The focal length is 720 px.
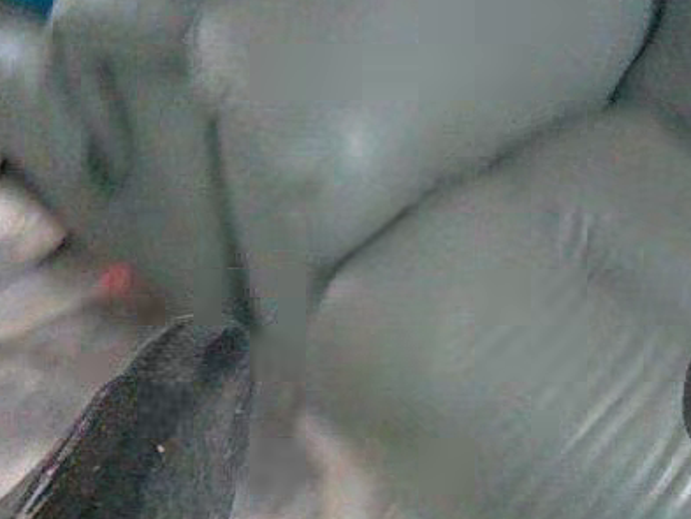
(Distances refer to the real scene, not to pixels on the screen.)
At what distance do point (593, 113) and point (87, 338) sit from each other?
2.369 feet

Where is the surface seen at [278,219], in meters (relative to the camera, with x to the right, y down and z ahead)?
(-0.052, -0.032, 0.579)

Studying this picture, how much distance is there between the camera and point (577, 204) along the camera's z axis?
630 millimetres

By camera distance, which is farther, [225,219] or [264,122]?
[225,219]

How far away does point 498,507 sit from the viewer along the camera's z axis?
1.614 ft

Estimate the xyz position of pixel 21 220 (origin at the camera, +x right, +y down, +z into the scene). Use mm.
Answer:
(-448, -53, 1050)

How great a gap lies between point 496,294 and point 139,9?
38.6 cm

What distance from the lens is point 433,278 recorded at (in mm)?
546

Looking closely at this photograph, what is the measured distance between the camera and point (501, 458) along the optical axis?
0.480 metres

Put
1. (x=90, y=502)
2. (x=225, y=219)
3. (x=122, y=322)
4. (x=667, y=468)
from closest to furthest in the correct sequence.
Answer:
(x=90, y=502) < (x=667, y=468) < (x=225, y=219) < (x=122, y=322)

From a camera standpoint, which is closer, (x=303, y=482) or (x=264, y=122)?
(x=264, y=122)

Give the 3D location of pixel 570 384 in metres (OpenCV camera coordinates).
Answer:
(0.156, 0.086, 0.477)

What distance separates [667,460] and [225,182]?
453 mm

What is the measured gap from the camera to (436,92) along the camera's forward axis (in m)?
0.593

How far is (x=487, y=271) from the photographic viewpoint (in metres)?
0.548

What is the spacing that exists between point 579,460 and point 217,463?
41.9 cm

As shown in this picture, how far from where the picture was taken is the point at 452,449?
0.507 metres

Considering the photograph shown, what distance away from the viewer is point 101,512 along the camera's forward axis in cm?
6.3

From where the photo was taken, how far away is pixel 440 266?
21.74 inches

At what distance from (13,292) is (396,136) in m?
0.738

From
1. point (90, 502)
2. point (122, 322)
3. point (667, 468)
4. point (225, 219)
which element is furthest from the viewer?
point (122, 322)

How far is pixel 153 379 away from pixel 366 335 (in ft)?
1.561
